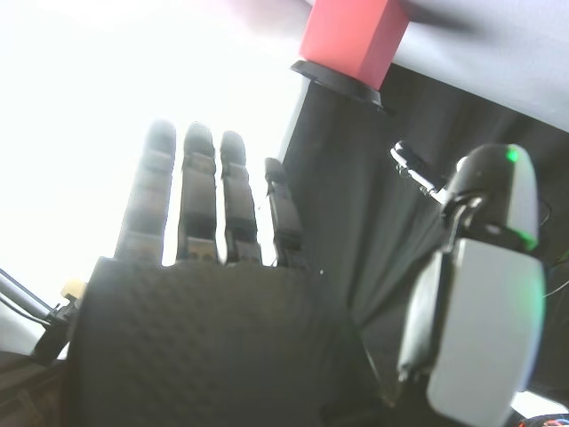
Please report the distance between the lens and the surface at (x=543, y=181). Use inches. Estimated at 39.0 in.
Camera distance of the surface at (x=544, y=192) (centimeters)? It's roughly 99.5 cm from the lens.
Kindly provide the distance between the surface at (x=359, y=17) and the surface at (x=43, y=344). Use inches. Somewhere around 25.5 in.
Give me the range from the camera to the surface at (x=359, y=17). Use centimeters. Roughly 42.7 cm from the viewpoint.
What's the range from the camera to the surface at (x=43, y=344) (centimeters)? Somewhere near 39.7 cm.
